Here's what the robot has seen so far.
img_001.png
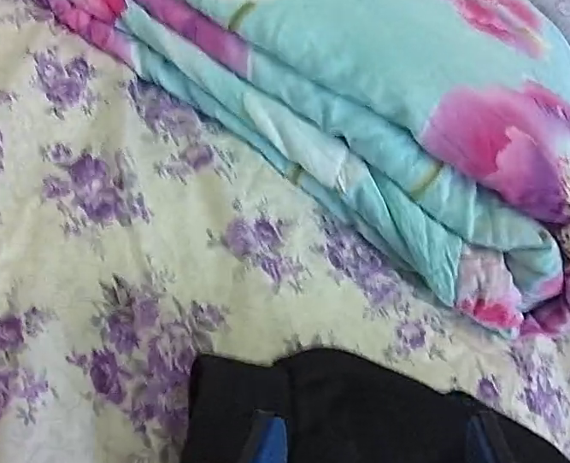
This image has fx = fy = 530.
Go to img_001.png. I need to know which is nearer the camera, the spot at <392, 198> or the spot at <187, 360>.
The spot at <187, 360> is nearer the lens.

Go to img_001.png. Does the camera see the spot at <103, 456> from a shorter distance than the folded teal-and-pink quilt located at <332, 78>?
Yes

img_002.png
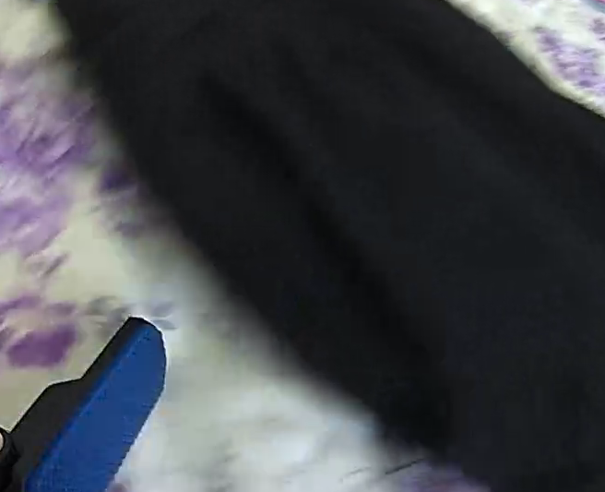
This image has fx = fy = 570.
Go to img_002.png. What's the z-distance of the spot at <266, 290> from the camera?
The spot at <266, 290> sits about 13.1 centimetres away.

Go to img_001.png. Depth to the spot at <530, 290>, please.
I'd say 30.1 centimetres.

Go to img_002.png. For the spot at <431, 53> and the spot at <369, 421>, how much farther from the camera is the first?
I'd say 4.5 centimetres.

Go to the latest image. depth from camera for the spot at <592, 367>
Around 13.9 centimetres.

